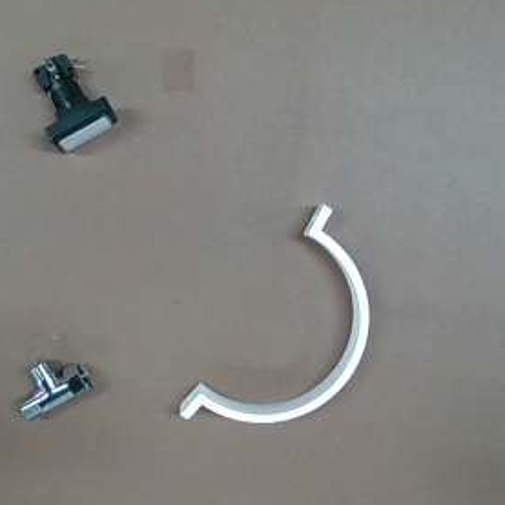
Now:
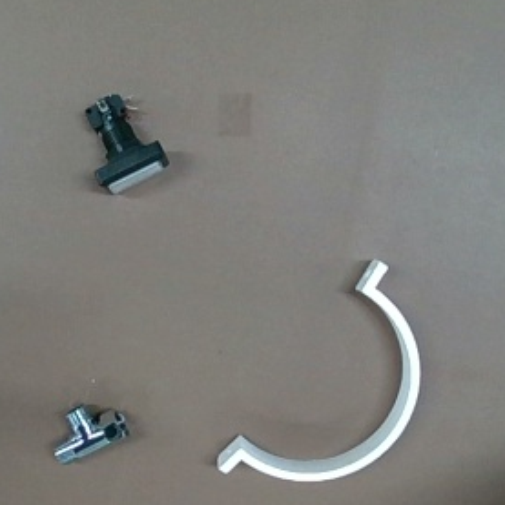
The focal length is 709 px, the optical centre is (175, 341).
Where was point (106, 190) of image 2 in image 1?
[57, 148]
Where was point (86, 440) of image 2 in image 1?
[50, 394]
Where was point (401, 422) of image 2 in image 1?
[353, 361]
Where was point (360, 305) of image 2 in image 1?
[308, 249]
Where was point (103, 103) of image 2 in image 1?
[50, 63]
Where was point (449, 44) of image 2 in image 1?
out of view
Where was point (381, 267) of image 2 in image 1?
[327, 211]
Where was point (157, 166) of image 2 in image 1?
[105, 123]
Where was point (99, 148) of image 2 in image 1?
[48, 107]
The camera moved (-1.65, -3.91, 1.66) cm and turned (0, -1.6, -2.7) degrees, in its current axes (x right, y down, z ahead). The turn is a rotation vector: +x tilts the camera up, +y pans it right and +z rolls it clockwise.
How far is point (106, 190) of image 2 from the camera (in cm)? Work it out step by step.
Match in image 1: (57, 148)
Lens distortion: small
With the camera's turn undone = (57, 148) rotated by (0, 1.6, 2.7) degrees = (86, 144)
Disparity in y = 144 - 190 = -46 px
Pixels from centre = 144 - 341 = -197 px
Depth = (focal length · move down - pixels from centre · move ahead) / disparity = (709 · (-3.91) - (-197) · 1.66) / (-46) = (-2772.19 - (-327.02)) / (-46) = -2445.17 / (-46) = 53.2 cm
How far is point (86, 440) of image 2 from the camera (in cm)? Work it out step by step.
Match in image 1: (50, 394)
Lens distortion: small
With the camera's turn undone = (50, 394) rotated by (0, 1.6, 2.7) degrees = (68, 388)
Disparity in y = 388 - 440 = -52 px
Pixels from centre = 388 - 341 = 47 px
Depth = (focal length · move down - pixels from centre · move ahead) / disparity = (709 · (-3.91) - 47 · 1.66) / (-52) = (-2772.19 - 78.02) / (-52) = -2850.21 / (-52) = 54.8 cm
